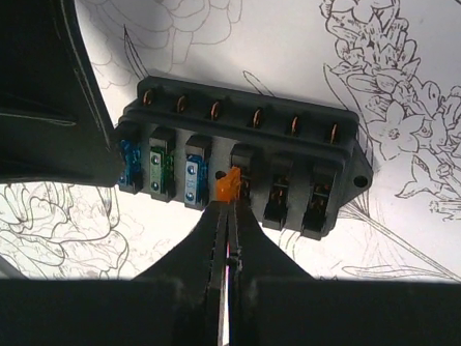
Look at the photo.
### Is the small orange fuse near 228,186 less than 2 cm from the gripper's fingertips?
yes

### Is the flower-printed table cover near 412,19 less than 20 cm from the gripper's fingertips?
yes

